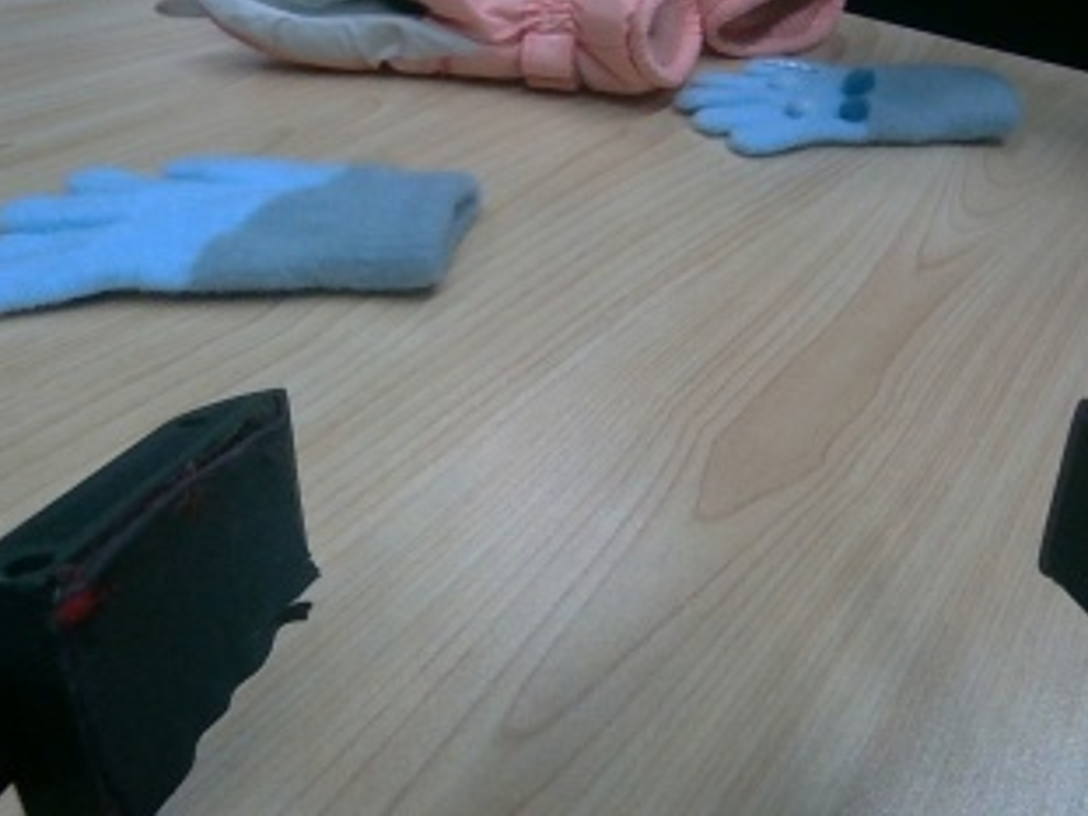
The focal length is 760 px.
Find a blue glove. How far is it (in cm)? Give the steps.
Position in the image: (788, 106)
Endpoints: (691, 112), (1012, 91)
Apparent size = √((1012 − 691)² + (112 − 91)²) = 322 px
True size ≈ 13.1 cm
Distance from the camera = focal length × true size / apparent size = 760 × 13.1 / 322 = 30.9 cm
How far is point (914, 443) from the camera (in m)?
0.178
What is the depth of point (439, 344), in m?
0.197
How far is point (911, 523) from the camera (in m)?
0.160
